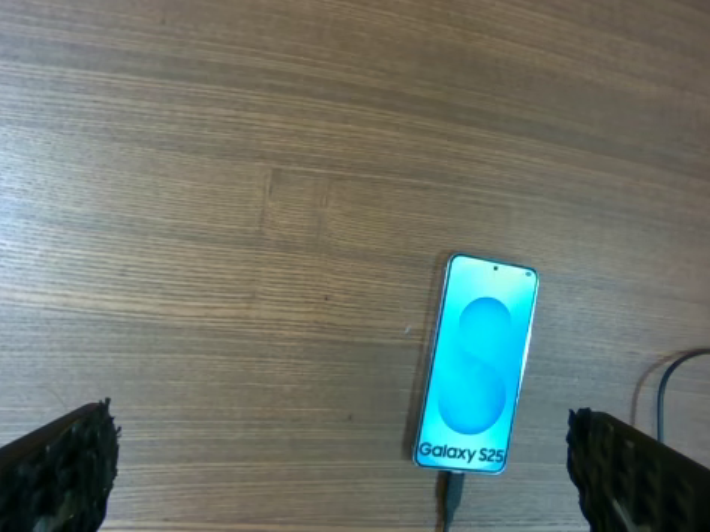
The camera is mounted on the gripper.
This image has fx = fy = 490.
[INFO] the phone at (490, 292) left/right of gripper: Right.
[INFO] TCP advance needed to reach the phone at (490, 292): 22.1 centimeters.
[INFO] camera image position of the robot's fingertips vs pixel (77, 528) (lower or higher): Higher.
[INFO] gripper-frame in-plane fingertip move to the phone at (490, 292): Right by 9.5 centimeters; down by 9.3 centimeters.
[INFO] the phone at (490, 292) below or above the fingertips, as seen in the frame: Above.
